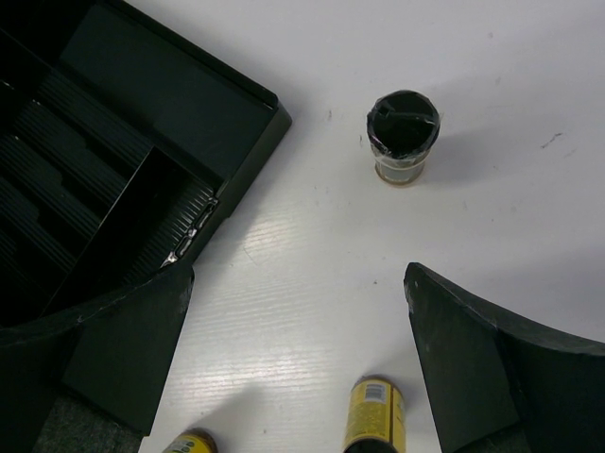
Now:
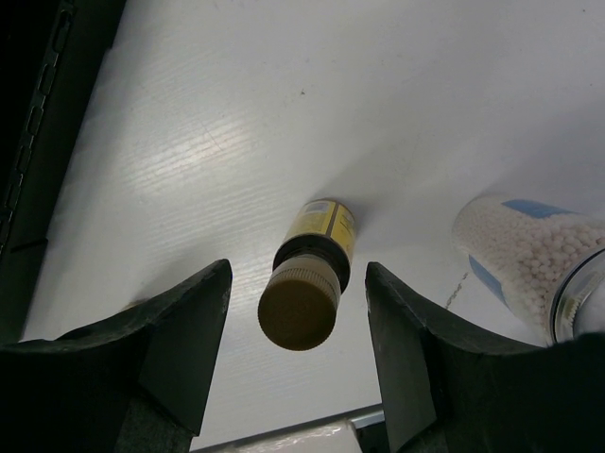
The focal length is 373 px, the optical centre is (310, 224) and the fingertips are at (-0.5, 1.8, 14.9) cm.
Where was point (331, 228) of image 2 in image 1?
[392, 432]
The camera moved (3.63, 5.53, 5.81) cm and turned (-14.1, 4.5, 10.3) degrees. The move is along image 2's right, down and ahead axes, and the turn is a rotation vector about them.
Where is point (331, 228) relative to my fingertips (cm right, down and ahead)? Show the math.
Same point in image 1: (392, 432)
Lens distortion: small
Without the rotation = (392, 432) rotated by (14.1, -4.5, -10.3) degrees = (380, 309)
Parallax in y = 309 - 228 = 81 px
Pixels from centre = 309 - 224 = 85 px
Depth = (focal length × move down - pixels from centre × move ahead) / parallax = (373 × 5.53 - 85 × 5.81) / 81 = (2062.69 - 493.85) / 81 = 1568.84 / 81 = 19.4 cm
Right of the camera = (x - centre x) × depth / focal length = (331 - 310) × 19.4 / 373 = 1.1 cm
Down from the camera = (y - centre y) × depth / focal length = (228 - 224) × 19.4 / 373 = 0.2 cm
From the fingertips = (right, down, depth) - fingertips = (1.1, 0.2, 19.4) - (-0.5, 1.8, 14.9) = (1.6, -1.6, 4.5) cm
Between the fingers? no
